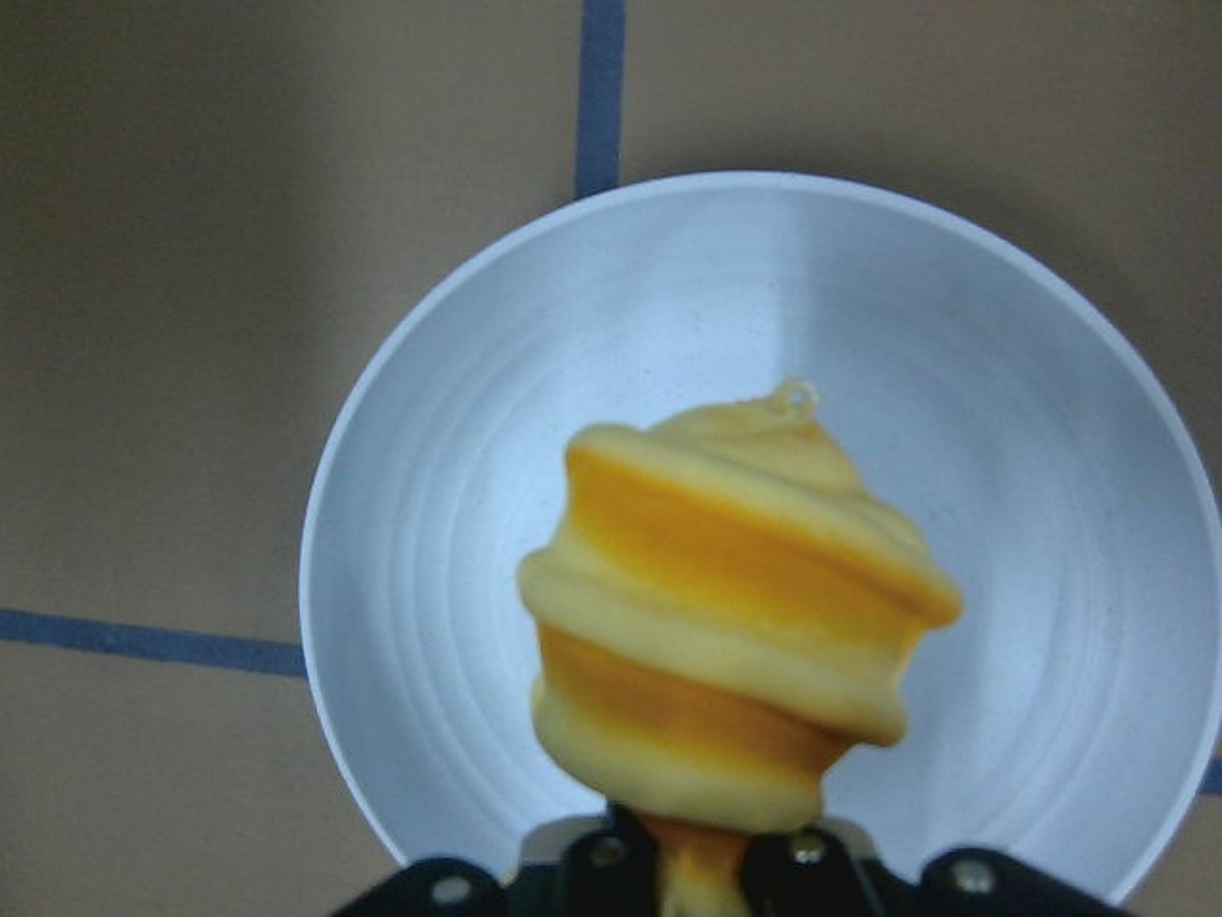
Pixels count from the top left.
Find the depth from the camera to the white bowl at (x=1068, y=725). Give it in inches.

The depth is 8.0 inches.

